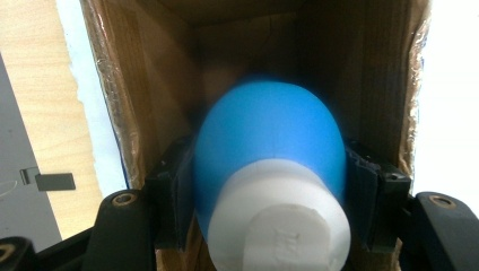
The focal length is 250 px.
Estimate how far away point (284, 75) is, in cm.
23.1
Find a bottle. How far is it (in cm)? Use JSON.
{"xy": [273, 131], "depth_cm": 7.9}
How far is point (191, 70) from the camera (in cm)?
18.6
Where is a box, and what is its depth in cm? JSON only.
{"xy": [176, 47], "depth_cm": 15.1}
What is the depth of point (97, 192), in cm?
28.8
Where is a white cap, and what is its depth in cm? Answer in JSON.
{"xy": [278, 229], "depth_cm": 5.7}
